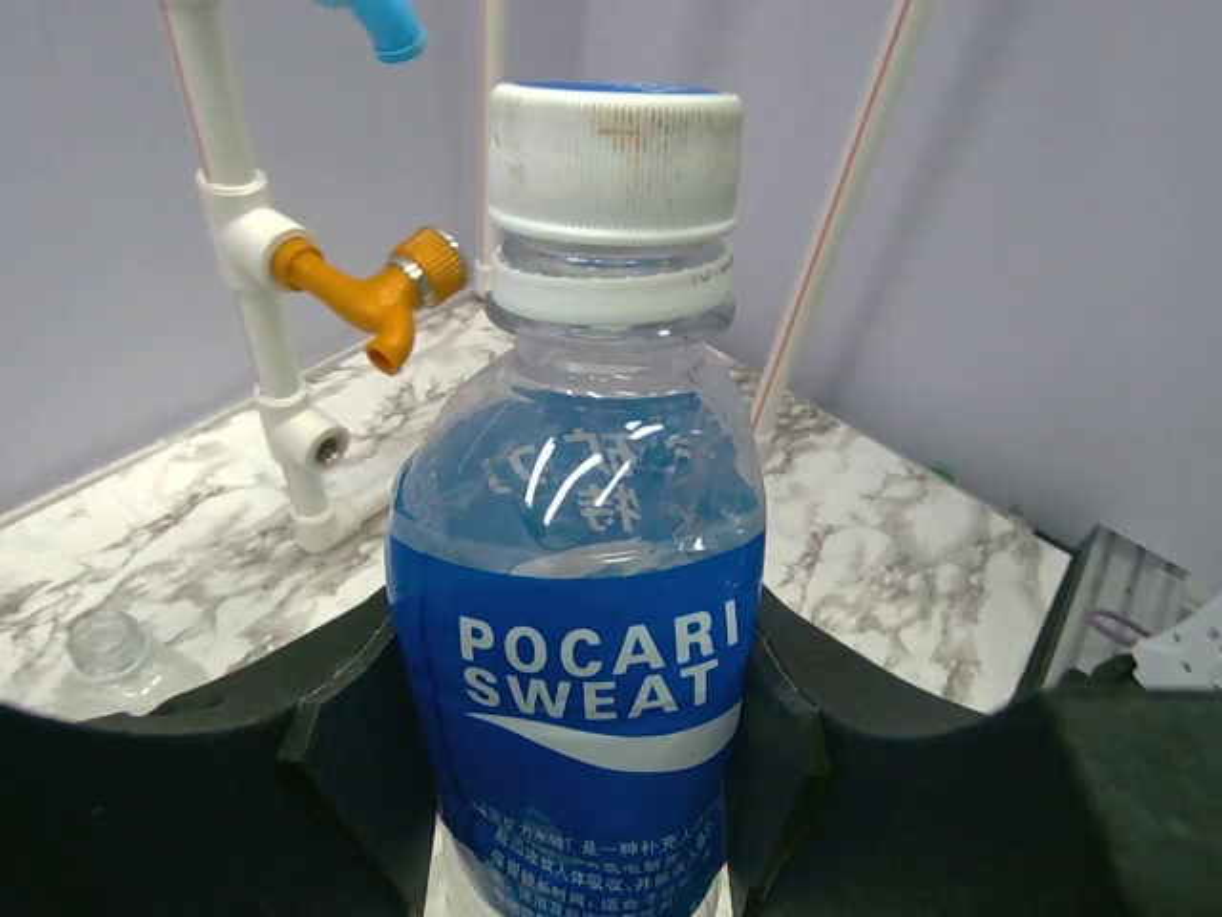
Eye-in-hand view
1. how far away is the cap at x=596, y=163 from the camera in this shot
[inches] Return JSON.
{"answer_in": 3.1}
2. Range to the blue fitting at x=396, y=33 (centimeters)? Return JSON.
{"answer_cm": 27.4}
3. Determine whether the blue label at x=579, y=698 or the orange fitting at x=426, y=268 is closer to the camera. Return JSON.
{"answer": "blue label"}
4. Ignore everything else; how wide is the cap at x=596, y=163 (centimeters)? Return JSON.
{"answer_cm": 1.6}
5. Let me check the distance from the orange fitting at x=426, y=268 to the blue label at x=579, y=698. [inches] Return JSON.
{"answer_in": 13.4}
